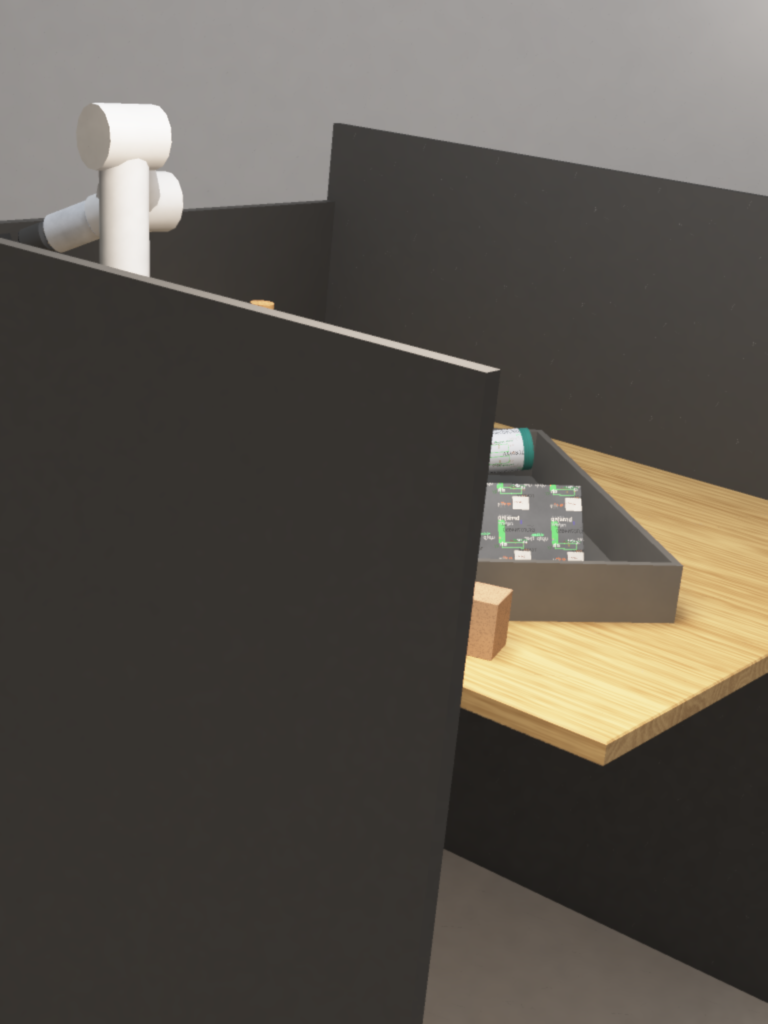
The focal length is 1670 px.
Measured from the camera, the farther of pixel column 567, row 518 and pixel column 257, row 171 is pixel column 257, row 171.
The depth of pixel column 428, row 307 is 2.95 m.
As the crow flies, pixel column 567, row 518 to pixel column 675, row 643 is 0.23 m.
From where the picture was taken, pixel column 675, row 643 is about 1.99 m away.
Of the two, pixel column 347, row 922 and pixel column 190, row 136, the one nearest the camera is pixel column 347, row 922.
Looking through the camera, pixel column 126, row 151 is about 2.08 m away.
